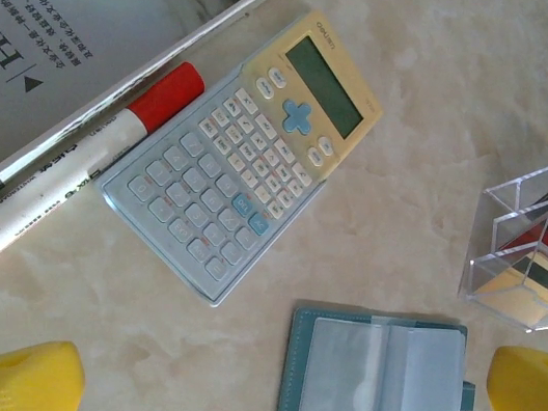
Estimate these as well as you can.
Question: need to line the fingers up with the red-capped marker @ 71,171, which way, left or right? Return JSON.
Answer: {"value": "left"}

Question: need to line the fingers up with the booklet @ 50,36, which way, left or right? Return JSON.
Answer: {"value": "left"}

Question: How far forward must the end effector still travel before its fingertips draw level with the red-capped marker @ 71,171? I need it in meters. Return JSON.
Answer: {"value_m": 0.089}

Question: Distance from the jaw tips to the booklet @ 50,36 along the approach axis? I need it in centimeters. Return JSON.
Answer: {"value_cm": 8.8}

